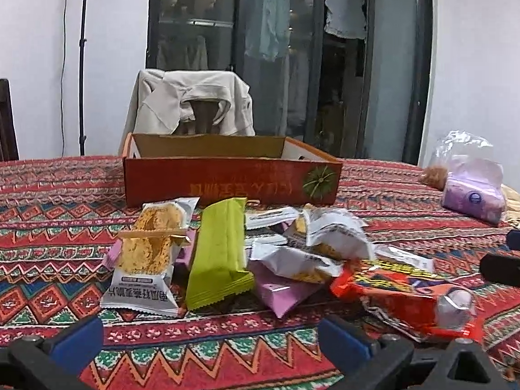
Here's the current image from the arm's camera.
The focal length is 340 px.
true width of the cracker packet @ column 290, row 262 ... 2.5 centimetres
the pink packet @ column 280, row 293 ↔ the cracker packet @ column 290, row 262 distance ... 2.6 centimetres
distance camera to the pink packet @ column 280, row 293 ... 25.3 centimetres
